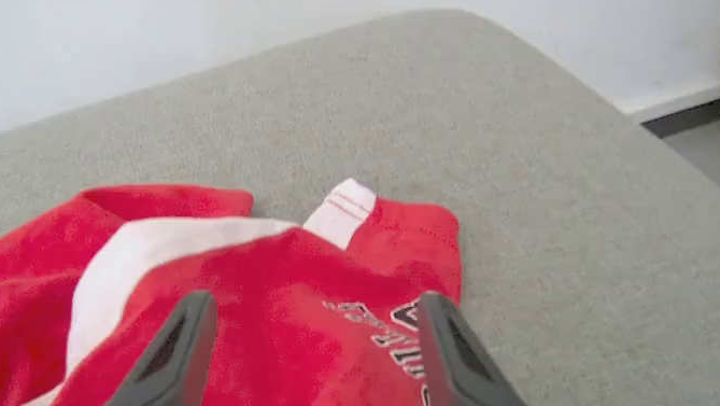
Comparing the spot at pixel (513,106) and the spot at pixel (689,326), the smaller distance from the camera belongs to the spot at pixel (689,326).
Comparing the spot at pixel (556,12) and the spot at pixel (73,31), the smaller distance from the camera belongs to the spot at pixel (73,31).
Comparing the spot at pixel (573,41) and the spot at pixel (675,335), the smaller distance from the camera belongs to the spot at pixel (675,335).
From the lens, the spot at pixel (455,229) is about 0.25 m away.
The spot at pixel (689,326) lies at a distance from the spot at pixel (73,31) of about 0.56 m.
